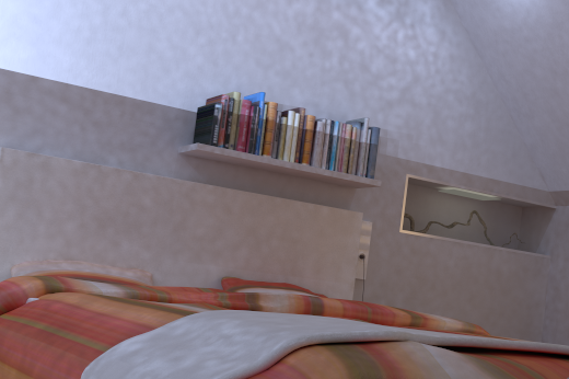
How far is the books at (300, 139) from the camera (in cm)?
445.0
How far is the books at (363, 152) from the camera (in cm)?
462.2
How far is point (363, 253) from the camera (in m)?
4.76
